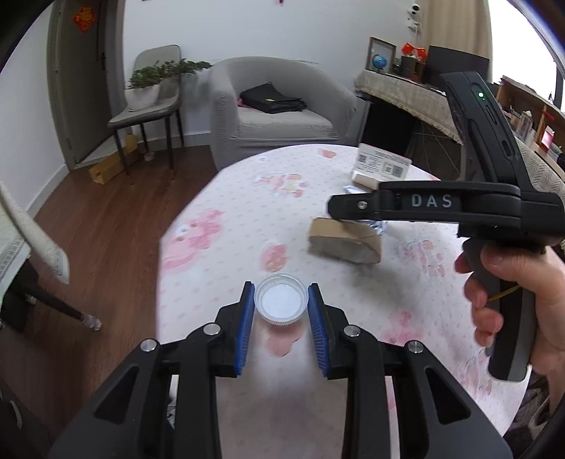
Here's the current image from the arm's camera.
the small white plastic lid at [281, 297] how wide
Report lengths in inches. 1.2 in
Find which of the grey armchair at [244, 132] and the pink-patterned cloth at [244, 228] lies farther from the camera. the grey armchair
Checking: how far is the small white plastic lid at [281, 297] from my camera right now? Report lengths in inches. 4.9 in
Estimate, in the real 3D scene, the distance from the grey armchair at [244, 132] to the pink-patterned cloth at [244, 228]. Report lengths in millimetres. 823 mm
